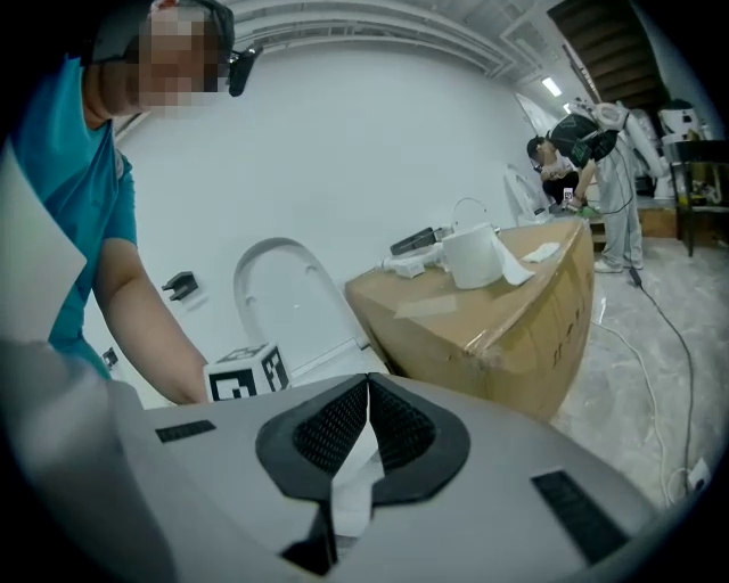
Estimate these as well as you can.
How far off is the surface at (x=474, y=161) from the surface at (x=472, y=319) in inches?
Approx. 64.4 inches
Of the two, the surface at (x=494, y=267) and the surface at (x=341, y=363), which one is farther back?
The surface at (x=341, y=363)
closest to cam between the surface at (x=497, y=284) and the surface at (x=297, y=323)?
The surface at (x=497, y=284)
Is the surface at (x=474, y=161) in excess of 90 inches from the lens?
No
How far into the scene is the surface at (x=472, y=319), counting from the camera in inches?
Approx. 8.0 inches
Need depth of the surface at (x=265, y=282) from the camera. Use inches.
Approx. 23.8 inches
